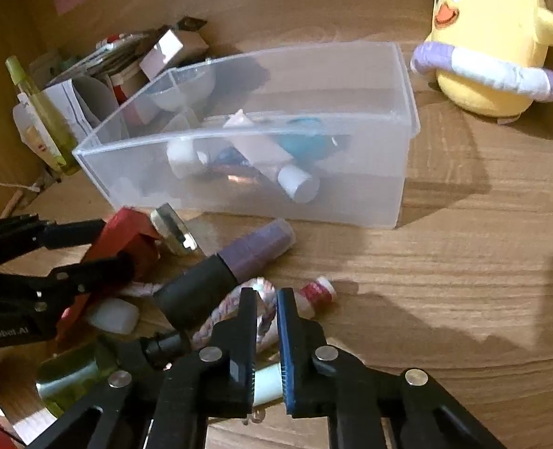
From the lens, pixel (91, 78) is about 0.286 metres away.
Along the camera's viewing axis, pixel (200, 361) is 0.072 metres out.
Checking pixel (108, 216) against pixel (249, 153), the one with less depth is pixel (249, 153).
Of pixel (118, 253) and pixel (47, 206), the one with the larger depth is pixel (47, 206).
Seen from the camera, pixel (97, 300) lies at a depth of 0.167 metres.
As the crow flies, pixel (200, 361) to pixel (47, 206) is 0.404 metres.
